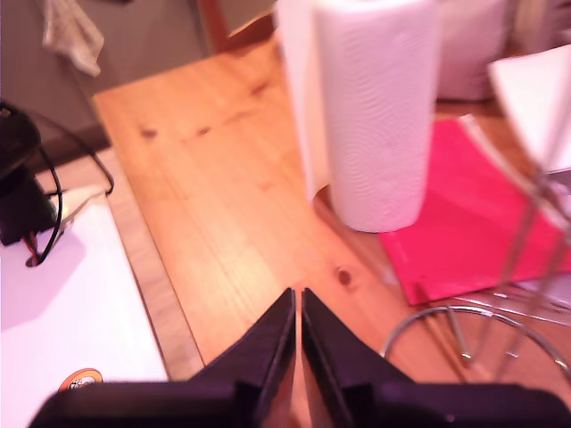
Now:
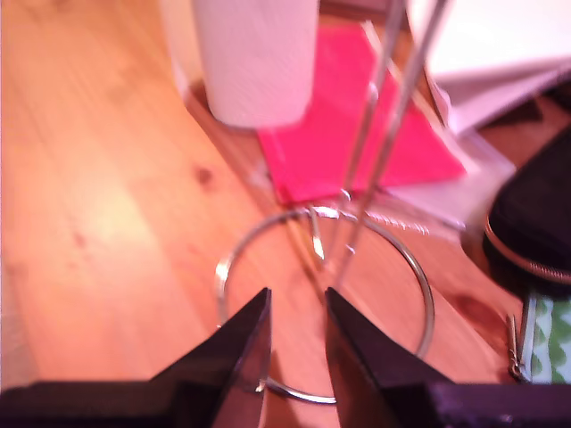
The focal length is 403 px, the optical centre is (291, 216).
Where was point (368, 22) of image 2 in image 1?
[471, 117]
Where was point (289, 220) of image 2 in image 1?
[428, 318]
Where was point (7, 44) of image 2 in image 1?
[172, 171]
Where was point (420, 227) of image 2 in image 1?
[558, 320]
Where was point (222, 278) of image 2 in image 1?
hidden
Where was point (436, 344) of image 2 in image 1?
out of view
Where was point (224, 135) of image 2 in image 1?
[353, 237]
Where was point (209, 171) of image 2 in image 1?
[348, 273]
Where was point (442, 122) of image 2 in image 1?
[560, 211]
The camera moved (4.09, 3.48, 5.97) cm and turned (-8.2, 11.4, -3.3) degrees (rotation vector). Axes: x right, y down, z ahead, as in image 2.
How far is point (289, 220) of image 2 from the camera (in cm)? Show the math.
Same point in image 1: (428, 318)
Lens distortion: small
Corrected for the turn = (428, 318) rotated by (8.2, -11.4, 3.3) degrees = (337, 260)
Shift in x = 337 - 289 = 48 px
Pixels from centre = 337 - 291 = 46 px
Depth = (focal length × move right - pixels from centre × move ahead) / shift = (403 × 4.09 - 46 × 5.97) / 48 = (1648.27 - 274.62) / 48 = 1373.65 / 48 = 28.6 cm
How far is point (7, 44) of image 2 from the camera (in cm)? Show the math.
Same point in image 1: (172, 171)
Lens distortion: small
Corrected for the turn = (172, 171) rotated by (8.2, -11.4, 3.3) degrees = (78, 94)
Shift in x = 78 - 7 = 71 px
Pixels from centre = 78 - 291 = -213 px
Depth = (focal length × move right - pixels from centre × move ahead) / shift = (403 × 4.09 - (-213) × 5.97) / 71 = (1648.27 - (-1271.61)) / 71 = 2919.88 / 71 = 41.1 cm
